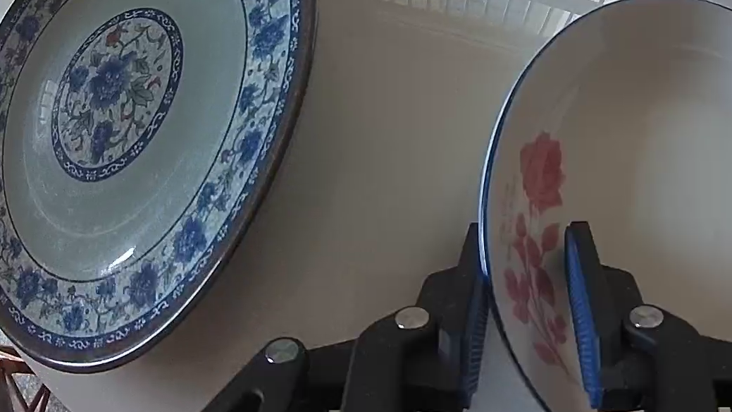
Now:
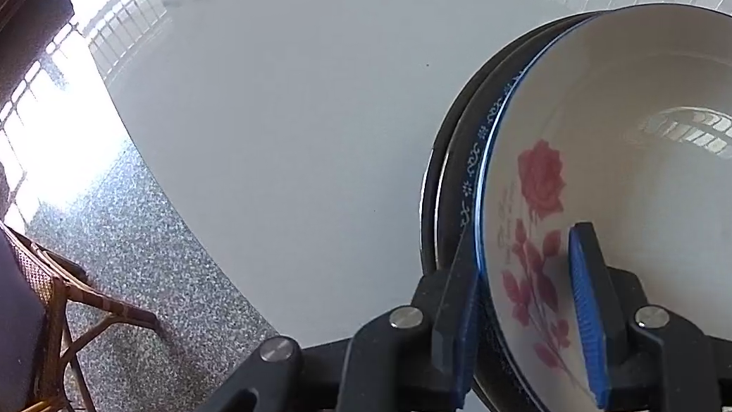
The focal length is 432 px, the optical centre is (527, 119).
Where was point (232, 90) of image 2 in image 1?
out of view
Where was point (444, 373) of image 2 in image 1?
on the gripper
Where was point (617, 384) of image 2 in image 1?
on the gripper
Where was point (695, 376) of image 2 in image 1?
on the gripper
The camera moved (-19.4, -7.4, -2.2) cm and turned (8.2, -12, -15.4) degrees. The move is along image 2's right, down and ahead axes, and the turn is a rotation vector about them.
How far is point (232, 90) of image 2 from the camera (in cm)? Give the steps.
Match in image 1: out of view, so can't triangulate
Depth by eye ≈ 16.3 cm
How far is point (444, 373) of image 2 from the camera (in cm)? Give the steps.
Match in image 1: it moves with the camera, so can't triangulate
Depth by eye ≈ 6.6 cm
